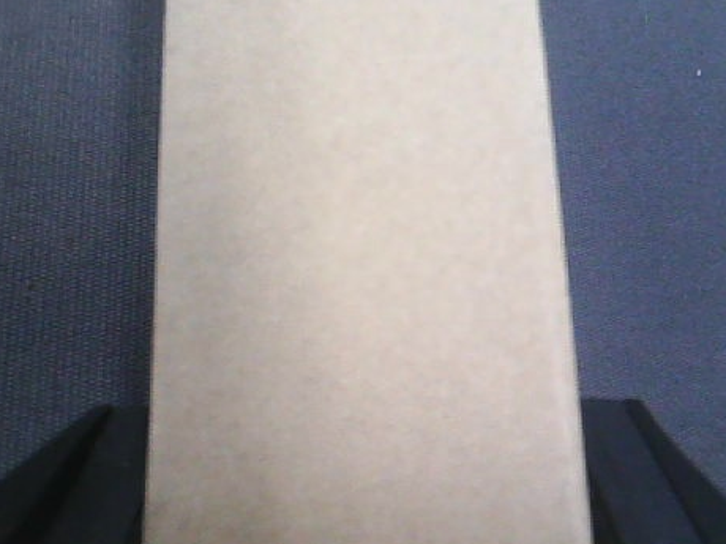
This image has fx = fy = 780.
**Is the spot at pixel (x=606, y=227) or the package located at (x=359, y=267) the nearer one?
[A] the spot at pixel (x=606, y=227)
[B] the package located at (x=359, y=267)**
B

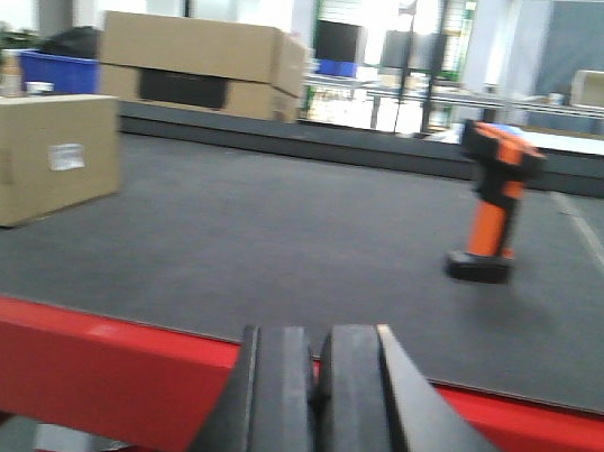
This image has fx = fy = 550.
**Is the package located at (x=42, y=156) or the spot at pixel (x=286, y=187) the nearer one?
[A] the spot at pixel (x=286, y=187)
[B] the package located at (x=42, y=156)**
B

